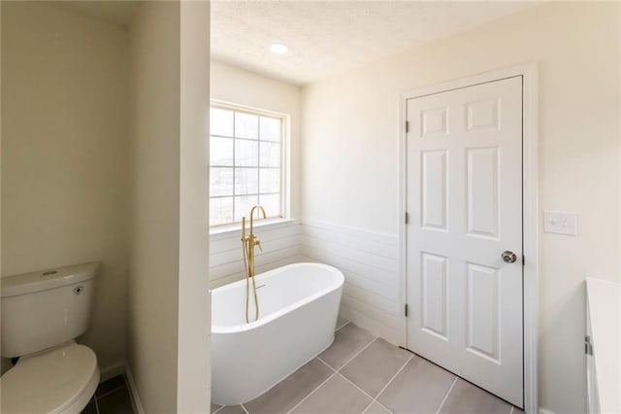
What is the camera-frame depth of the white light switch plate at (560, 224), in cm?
148.7
